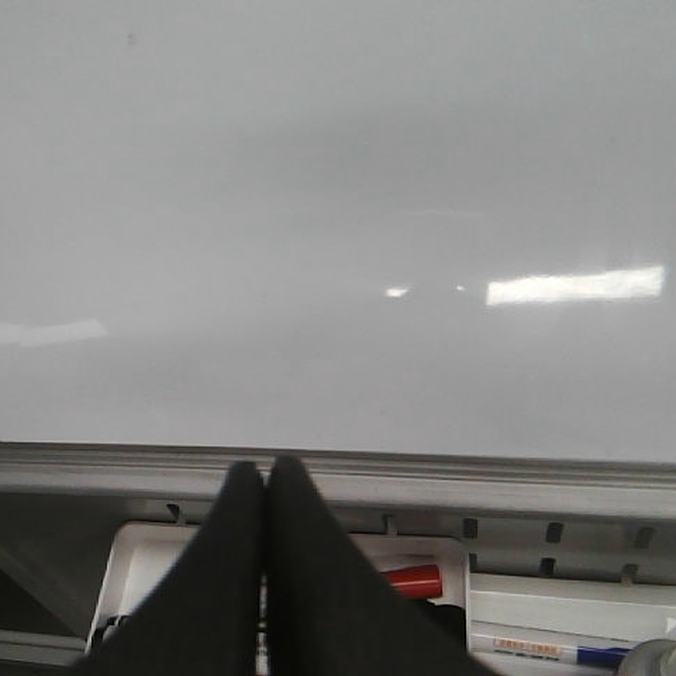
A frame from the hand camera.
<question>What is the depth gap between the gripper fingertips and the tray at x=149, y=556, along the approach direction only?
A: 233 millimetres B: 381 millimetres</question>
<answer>A</answer>
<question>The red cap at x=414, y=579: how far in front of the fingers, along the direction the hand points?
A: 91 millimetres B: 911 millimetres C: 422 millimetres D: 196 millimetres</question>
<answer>D</answer>
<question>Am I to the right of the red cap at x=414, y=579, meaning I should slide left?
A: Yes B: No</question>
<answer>B</answer>
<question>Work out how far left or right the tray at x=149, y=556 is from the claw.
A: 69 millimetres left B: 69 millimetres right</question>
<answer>A</answer>
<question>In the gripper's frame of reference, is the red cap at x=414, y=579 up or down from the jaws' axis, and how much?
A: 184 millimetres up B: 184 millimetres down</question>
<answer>B</answer>
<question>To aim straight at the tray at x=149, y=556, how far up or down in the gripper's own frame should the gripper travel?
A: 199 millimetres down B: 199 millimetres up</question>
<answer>A</answer>
